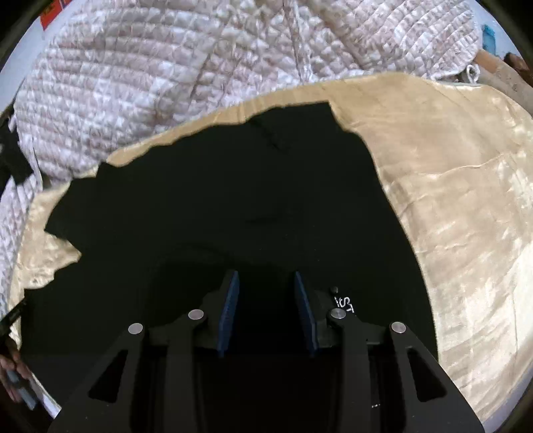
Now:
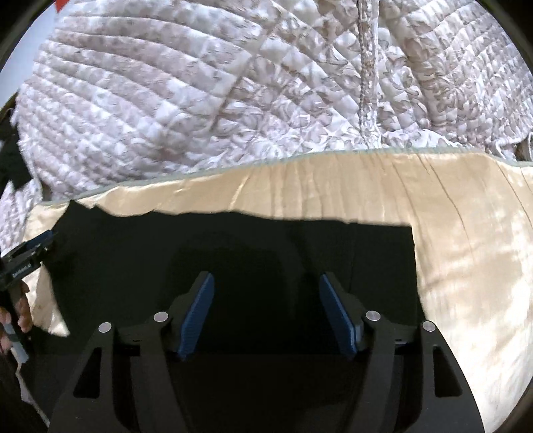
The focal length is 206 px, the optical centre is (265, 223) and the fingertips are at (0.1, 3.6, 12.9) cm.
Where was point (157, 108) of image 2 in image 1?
[151, 84]
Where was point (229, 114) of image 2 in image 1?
[203, 82]
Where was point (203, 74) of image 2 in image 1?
[184, 55]
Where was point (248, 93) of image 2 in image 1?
[215, 65]
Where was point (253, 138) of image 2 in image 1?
[222, 97]
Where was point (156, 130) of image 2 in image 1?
[151, 99]
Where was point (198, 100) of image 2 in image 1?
[182, 72]
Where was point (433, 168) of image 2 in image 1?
[358, 87]
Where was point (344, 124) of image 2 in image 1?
[288, 77]
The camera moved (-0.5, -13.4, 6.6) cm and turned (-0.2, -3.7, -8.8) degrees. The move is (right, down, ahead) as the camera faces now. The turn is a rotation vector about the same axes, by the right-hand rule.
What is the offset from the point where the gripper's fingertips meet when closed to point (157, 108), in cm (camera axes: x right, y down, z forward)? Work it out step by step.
Match in image 1: (151, 84)
Lens distortion: too large to triangulate
Depth by eye ≈ 22.3 cm
Right of the camera ≈ -14.9 cm
Down from the camera ≈ -16.0 cm
Offset = (right, down, depth) − fingertips = (-14.9, -16.0, 22.3) − (0.1, 3.6, 12.9) = (-15.0, -19.6, 9.4) cm
Between the fingers? no
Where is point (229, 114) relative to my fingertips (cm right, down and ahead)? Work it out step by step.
Match in image 1: (203, 82)
Lens distortion: too large to triangulate
Depth by eye ≈ 24.2 cm
Right of the camera ≈ -4.8 cm
Down from the camera ≈ -14.5 cm
Offset = (right, down, depth) − fingertips = (-4.8, -14.5, 24.2) − (0.1, 3.6, 12.9) = (-4.9, -18.1, 11.3) cm
Between the fingers? no
